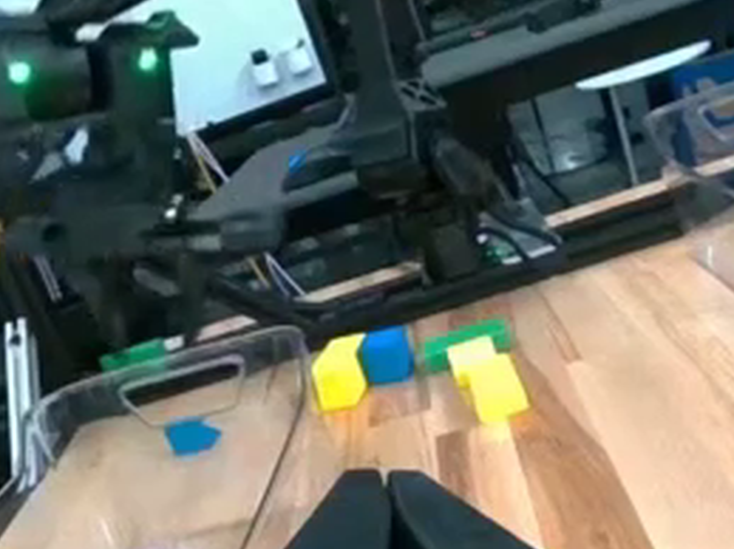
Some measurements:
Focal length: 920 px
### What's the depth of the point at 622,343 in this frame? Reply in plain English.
The photo places the point at 622,343 at a depth of 593 mm.

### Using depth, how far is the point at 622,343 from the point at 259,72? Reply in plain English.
The point at 622,343 and the point at 259,72 sit about 2730 mm from each other.

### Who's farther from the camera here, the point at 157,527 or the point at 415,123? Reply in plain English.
Between the point at 157,527 and the point at 415,123, the more distant from the lens is the point at 415,123.

